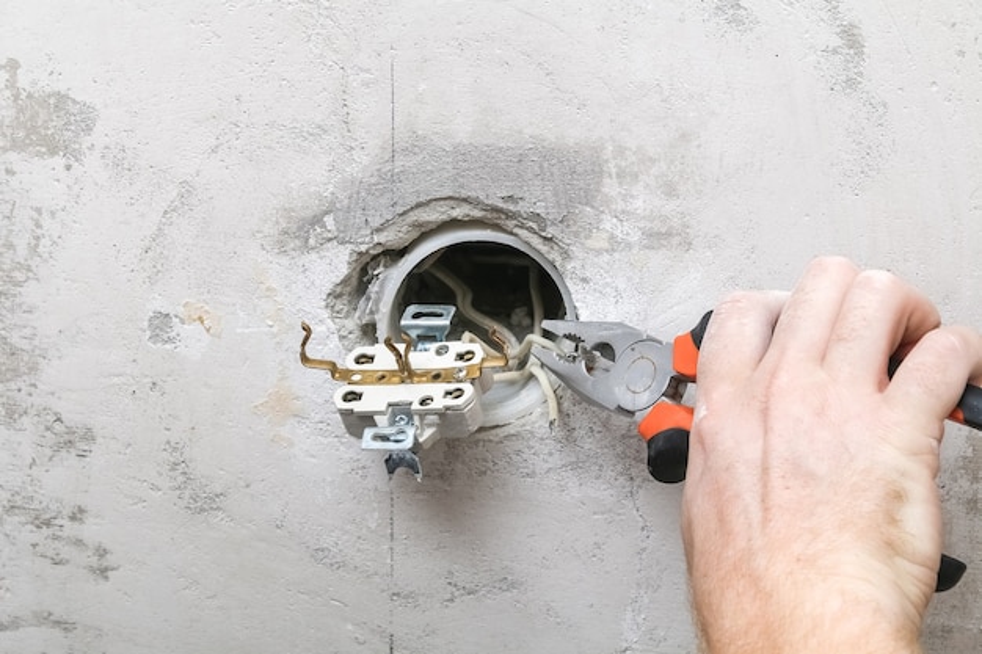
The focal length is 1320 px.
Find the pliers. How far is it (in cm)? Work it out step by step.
Position in the image: (632, 381)
Edges: (543, 320), (689, 430)
Size in the image = √((689 − 543)² + (430 − 320)²) = 183 px
Actual size ≈ 5.8 cm
Depth = focal length × actual size / size in the image = 1320 × 5.8 / 183 = 41.8 cm
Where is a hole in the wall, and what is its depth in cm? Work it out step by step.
Position in the image: (479, 298)
Edges: (413, 242), (543, 394)
Size in the image = √((543 − 413)² + (394 − 242)²) = 200 px
Actual size ≈ 7.7 cm
Depth = focal length × actual size / size in the image = 1320 × 7.7 / 200 = 50.8 cm
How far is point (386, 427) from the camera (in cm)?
41.6
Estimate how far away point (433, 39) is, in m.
0.436
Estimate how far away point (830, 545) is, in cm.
35.0
